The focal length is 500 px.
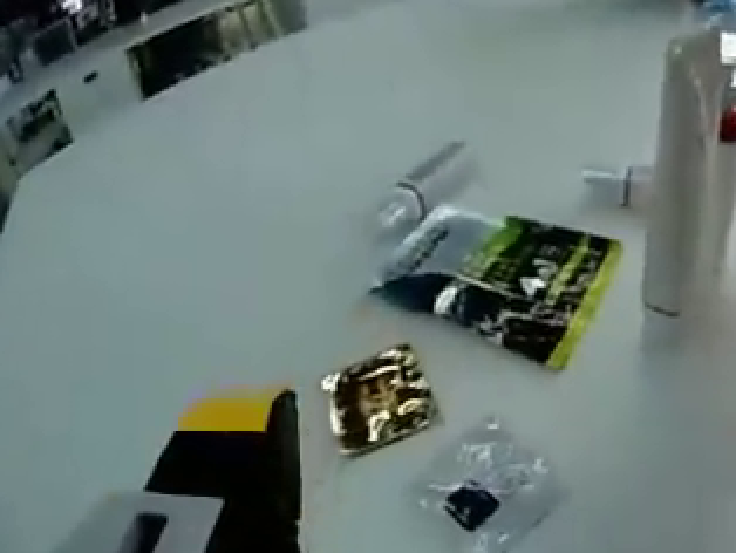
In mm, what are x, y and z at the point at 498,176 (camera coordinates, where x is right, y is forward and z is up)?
(116, 429, 90)

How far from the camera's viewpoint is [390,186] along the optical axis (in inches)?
18.33

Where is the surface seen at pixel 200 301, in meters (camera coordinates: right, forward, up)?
(-0.149, 0.418, -0.026)

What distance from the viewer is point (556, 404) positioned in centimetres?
25.7

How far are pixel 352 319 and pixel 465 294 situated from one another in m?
0.08

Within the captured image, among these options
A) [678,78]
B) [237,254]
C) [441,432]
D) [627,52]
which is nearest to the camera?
[678,78]

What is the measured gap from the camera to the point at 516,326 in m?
0.30

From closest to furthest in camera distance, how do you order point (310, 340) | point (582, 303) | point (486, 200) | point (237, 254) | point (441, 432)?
point (441, 432) < point (582, 303) < point (310, 340) < point (486, 200) < point (237, 254)

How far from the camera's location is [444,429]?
269 millimetres

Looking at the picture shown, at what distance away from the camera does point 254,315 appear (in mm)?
385

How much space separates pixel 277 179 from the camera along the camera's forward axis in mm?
534

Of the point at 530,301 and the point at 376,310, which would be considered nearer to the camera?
the point at 530,301

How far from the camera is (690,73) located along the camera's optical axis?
0.15 metres

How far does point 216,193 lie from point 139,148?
0.31 metres

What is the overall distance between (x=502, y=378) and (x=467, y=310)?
5.8 centimetres

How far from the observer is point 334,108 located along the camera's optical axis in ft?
2.10

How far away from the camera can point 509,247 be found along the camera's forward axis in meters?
0.35

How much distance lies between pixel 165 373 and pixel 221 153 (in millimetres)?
351

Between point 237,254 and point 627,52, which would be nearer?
point 237,254

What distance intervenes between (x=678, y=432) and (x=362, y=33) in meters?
0.93

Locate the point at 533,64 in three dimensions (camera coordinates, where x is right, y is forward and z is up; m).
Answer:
(0.216, 0.608, 0.291)

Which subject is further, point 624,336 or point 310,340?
point 310,340

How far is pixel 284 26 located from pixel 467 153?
2.80 meters
